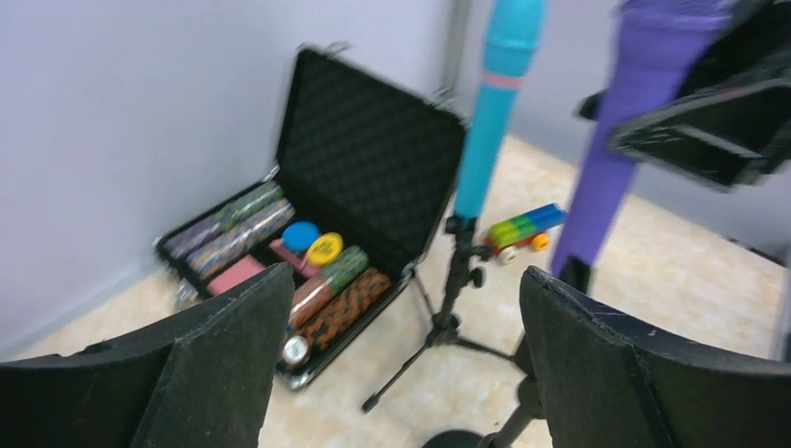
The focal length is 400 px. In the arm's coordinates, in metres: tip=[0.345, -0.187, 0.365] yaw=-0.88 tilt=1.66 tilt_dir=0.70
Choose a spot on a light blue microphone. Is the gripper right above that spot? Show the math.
Light blue microphone: at (504, 35)
Where the gripper would land: below the picture
Gap right in the picture ≈ 0.077 m
Gap up in the picture ≈ 0.227 m
Picture right, in the arm's axes = (cos(yaw), sin(yaw)) = (cos(-0.88), sin(-0.88)) = (0.637, -0.771)
Picture up, in the arm's axes = (-sin(yaw), cos(yaw)) = (0.771, 0.637)
Move = gap right × picture right + gap up × picture up = 0.077 × (0.637, -0.771) + 0.227 × (0.771, 0.637) = (0.224, 0.085) m
Goal = tip + move = (0.345, -0.187) + (0.224, 0.085) = (0.569, -0.102) m
Length of the move = √(0.224² + 0.085²) = 0.240 m
Lined up (within 0.02 m)? 0.240 ≥ 0.02, so no
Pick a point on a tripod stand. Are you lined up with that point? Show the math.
Tripod stand: at (463, 274)
Where the gripper would land: below the picture
Gap right in the picture ≈ 0.068 m
Gap up in the picture ≈ 0.154 m
Picture right, in the arm's axes = (cos(yaw), sin(yaw)) = (cos(-0.88), sin(-0.88)) = (0.637, -0.771)
Picture up, in the arm's axes = (-sin(yaw), cos(yaw)) = (0.771, 0.637)
Move = gap right × picture right + gap up × picture up = 0.068 × (0.637, -0.771) + 0.154 × (0.771, 0.637) = (0.162, 0.046) m
Goal = tip + move = (0.345, -0.187) + (0.162, 0.046) = (0.507, -0.141) m
Length of the move = √(0.162² + 0.046²) = 0.168 m
Lined up (within 0.02 m)? 0.168 ≥ 0.02, so no
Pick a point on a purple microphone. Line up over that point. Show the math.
Purple microphone: at (668, 32)
Where the gripper would land: below the picture
Gap right in the picture ≈ 0.128 m
Gap up in the picture ≈ 0.112 m
Picture right, in the arm's axes = (cos(yaw), sin(yaw)) = (cos(-0.88), sin(-0.88)) = (0.637, -0.771)
Picture up, in the arm's axes = (-sin(yaw), cos(yaw)) = (0.771, 0.637)
Move = gap right × picture right + gap up × picture up = 0.128 × (0.637, -0.771) + 0.112 × (0.771, 0.637) = (0.168, -0.027) m
Goal = tip + move = (0.345, -0.187) + (0.168, -0.027) = (0.513, -0.214) m
Length of the move = √(0.168² + (-0.027)²) = 0.170 m
Lined up to begin with (within 0.02 m)? 0.170 ≥ 0.02, so no
